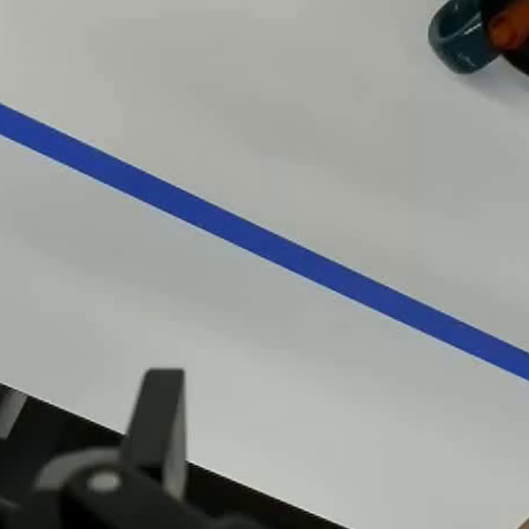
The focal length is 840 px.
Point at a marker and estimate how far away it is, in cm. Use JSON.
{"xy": [510, 29], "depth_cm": 43.0}
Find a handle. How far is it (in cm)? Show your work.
Position in the image: (464, 48)
Edge pixels: (448, 0), (471, 71)
Apparent size = sqrt((471 - 448)^2 + (71 - 0)^2) = 75 px
True size ≈ 4.6 cm
Distance from the camera = focal length * true size / apparent size = 840 * 4.6 / 75 = 51.5 cm
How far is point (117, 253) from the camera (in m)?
0.65
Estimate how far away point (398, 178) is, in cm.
58.7
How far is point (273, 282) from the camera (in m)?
0.65
